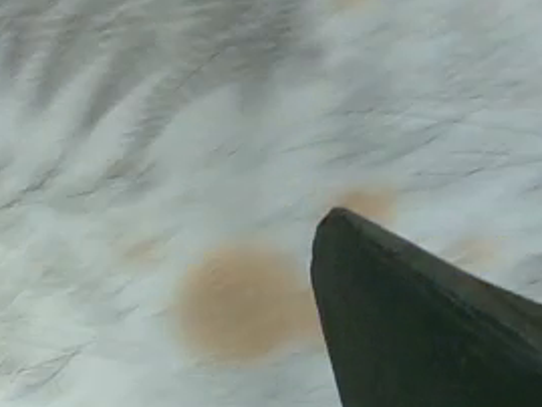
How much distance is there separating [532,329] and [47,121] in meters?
0.230

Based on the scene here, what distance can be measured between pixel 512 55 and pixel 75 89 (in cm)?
15.5

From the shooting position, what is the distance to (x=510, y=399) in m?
0.093

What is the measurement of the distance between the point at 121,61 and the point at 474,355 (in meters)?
0.225

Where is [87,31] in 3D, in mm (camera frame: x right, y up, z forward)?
(-64, 60, 297)

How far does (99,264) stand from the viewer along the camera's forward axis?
0.317 metres

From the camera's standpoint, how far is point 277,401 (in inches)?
13.47

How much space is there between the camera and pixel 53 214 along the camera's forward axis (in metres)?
0.309

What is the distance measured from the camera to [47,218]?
12.16 inches

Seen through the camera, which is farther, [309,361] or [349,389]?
[309,361]

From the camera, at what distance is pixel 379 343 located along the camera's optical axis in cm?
12.7

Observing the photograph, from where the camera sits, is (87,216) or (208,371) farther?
(208,371)

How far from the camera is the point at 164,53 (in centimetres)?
30.4

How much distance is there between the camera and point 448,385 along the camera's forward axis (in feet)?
0.347

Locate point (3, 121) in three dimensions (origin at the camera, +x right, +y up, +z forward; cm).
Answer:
(-9.5, 2.8, 29.8)

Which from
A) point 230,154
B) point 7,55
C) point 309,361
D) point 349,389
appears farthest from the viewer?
point 309,361

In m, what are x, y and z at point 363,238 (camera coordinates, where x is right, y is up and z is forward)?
(0.012, -0.005, 0.133)

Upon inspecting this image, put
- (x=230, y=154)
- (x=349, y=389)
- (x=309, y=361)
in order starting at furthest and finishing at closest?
1. (x=309, y=361)
2. (x=230, y=154)
3. (x=349, y=389)

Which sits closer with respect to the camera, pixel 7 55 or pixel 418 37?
pixel 7 55

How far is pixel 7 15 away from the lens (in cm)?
29.0

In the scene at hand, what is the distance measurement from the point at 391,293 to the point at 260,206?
20.4 centimetres

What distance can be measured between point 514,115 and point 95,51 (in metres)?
0.151
